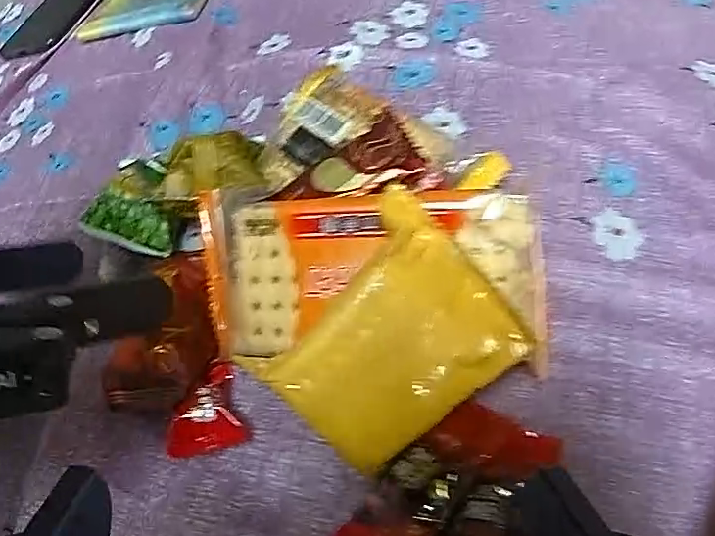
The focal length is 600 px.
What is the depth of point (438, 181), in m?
0.22
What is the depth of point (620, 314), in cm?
20.6
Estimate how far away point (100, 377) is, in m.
0.24
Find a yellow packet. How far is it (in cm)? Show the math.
Location: (418, 331)
Opposite edges: (312, 425), (469, 260)
Apparent size = √((469 − 312)² + (425 − 260)²) = 228 px
Actual size ≈ 6.9 cm
Depth = focal length × actual size ÷ apparent size = 600 × 6.9 ÷ 228 = 18.2 cm
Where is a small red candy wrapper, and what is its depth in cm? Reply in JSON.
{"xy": [207, 424], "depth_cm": 21.5}
